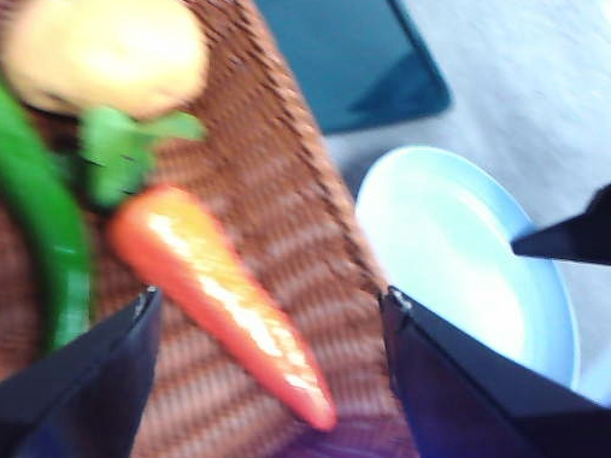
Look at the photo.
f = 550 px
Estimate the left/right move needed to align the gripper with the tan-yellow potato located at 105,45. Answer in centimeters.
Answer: Left 7.1 centimeters
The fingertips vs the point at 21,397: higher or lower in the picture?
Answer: Higher
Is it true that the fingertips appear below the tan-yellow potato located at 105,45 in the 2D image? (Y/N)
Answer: Y
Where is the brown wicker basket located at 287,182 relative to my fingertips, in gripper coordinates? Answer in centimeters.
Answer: Right 0.8 centimeters, down 2.2 centimeters and forward 15.6 centimeters
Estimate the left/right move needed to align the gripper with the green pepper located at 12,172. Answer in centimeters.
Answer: Left 10.2 centimeters
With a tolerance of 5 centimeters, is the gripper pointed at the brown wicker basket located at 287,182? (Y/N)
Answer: Y
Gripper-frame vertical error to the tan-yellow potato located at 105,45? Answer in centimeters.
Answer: Up 5.0 centimeters
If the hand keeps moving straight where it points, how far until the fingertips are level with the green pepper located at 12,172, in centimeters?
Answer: 9.0 centimeters
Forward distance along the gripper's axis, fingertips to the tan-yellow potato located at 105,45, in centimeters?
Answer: 12.6 centimeters
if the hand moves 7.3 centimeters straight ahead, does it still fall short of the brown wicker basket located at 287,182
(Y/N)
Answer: Y
